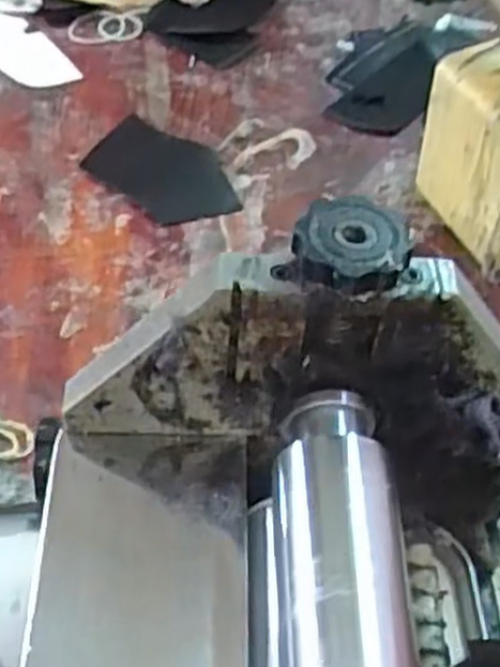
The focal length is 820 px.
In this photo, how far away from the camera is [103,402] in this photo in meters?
0.355

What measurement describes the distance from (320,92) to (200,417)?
1.688 ft

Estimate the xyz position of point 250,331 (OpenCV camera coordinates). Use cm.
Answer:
(0.0, 0.0, 32.6)

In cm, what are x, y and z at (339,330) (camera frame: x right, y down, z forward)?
(3.6, 0.0, 32.9)

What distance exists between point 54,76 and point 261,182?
0.801 ft

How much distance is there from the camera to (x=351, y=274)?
0.951 ft

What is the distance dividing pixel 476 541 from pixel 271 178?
0.392m

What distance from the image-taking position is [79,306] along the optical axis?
24.61 inches

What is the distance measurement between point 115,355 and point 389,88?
524 mm

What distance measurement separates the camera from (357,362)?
33.9 centimetres

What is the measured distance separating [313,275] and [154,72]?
1.879 feet

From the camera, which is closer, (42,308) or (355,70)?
(42,308)

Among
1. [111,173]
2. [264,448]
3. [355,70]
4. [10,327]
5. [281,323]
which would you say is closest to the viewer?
[281,323]

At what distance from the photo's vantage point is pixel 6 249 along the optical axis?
2.182ft

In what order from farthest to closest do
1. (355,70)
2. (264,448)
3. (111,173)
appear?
(355,70), (111,173), (264,448)

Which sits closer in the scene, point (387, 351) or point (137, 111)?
point (387, 351)

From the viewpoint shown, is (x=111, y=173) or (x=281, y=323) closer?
(x=281, y=323)

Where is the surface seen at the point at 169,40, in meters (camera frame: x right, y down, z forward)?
(-0.079, -0.282, 0.854)

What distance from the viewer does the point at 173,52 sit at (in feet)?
2.759

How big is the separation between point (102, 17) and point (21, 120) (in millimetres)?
167

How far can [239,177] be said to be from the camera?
0.726 m

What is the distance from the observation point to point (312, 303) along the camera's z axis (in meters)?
0.313

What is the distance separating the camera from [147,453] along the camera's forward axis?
15.18 inches
